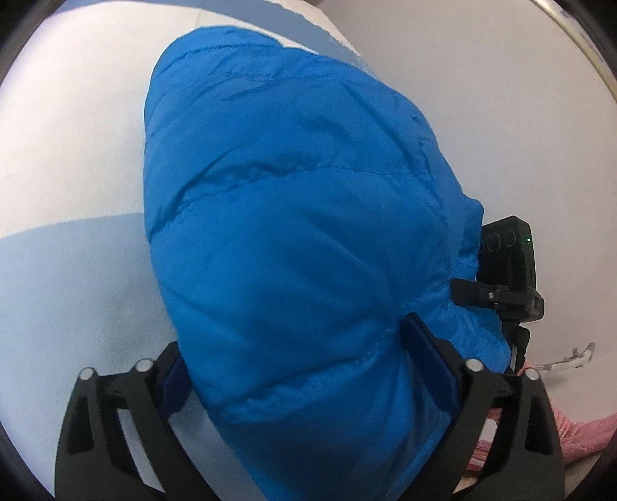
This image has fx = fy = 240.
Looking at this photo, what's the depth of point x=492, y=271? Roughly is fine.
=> Depth: 8 inches.
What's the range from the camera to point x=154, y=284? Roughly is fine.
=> Its depth is about 3 inches.
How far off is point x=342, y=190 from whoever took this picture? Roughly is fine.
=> The camera is 3 inches from point x=342, y=190.
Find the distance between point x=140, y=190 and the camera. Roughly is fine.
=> Point x=140, y=190 sits about 4 inches away.
